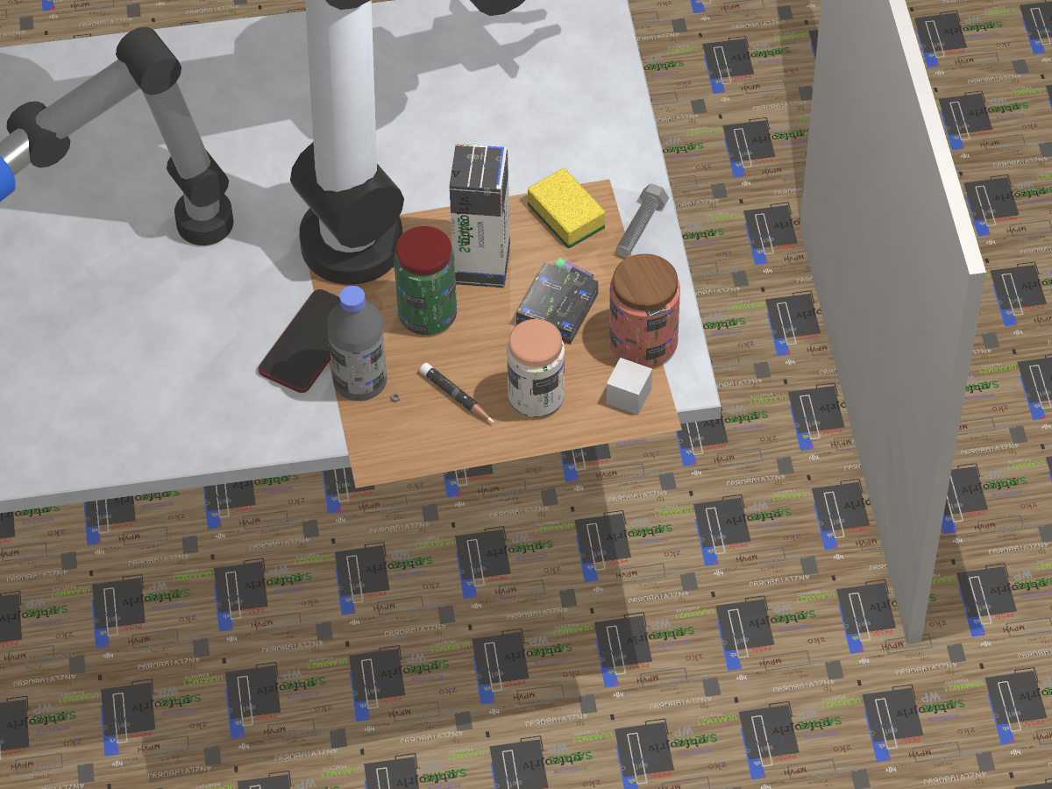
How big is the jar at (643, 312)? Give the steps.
Physical size ~ 14.2 cm
Edges: (641, 364), (646, 253)
Size in the image = sqrt((646 - 641)**2 + (364 - 253)**2) = 111 px
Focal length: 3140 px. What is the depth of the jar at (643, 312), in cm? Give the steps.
Distance = focal length * physical size / size in the image = 3140 * 14.2 / 111 = 401.7 cm
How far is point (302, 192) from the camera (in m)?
3.913
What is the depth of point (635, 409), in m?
3.847
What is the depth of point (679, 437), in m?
4.597
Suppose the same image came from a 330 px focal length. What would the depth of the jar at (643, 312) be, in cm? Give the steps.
Distance = focal length * physical size / size in the image = 330 * 14.2 / 111 = 42.2 cm
